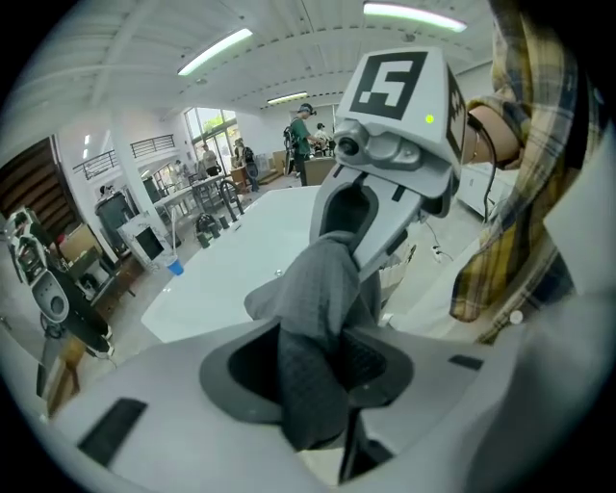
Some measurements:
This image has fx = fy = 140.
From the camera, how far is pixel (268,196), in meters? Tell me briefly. Pixel (268,196) lies at roughly 1.32 m from the camera.
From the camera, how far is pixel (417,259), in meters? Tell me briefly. Pixel (417,259) lies at roughly 1.11 m from the camera.
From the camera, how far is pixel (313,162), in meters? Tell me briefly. Pixel (313,162) lies at roughly 1.84 m from the camera.
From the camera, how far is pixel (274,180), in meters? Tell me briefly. Pixel (274,180) lies at roughly 4.93 m from the camera.
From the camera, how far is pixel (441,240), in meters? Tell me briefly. Pixel (441,240) lies at roughly 1.22 m from the camera.
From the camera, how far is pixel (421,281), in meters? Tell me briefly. Pixel (421,281) lies at roughly 0.94 m from the camera.
